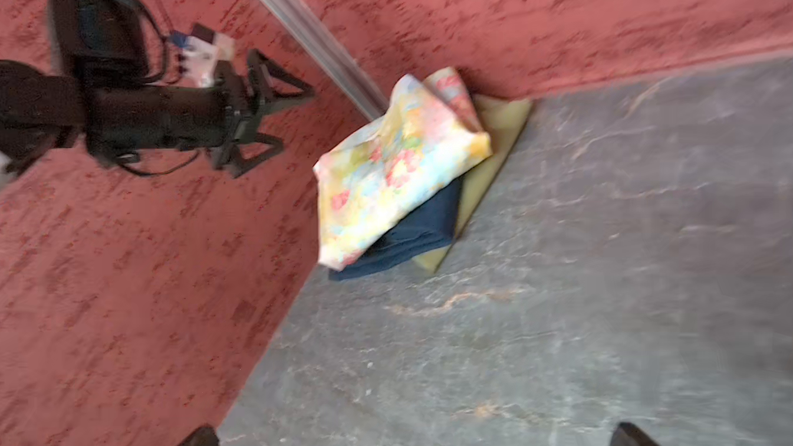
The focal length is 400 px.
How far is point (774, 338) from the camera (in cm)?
23.9
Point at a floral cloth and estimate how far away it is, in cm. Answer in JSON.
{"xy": [412, 150], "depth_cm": 44.1}
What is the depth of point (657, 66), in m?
0.43
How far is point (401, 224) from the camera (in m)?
0.46
